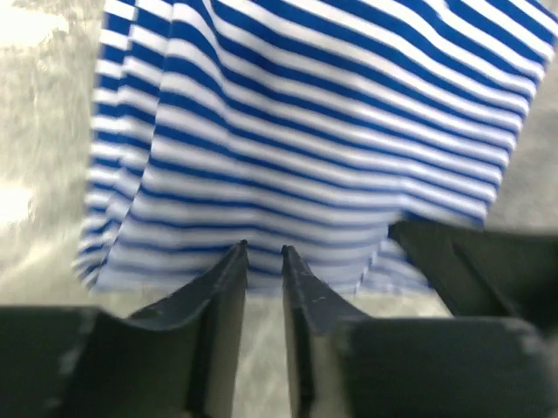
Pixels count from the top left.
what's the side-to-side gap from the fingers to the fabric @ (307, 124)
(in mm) 18 right
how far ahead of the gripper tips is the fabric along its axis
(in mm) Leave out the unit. 40
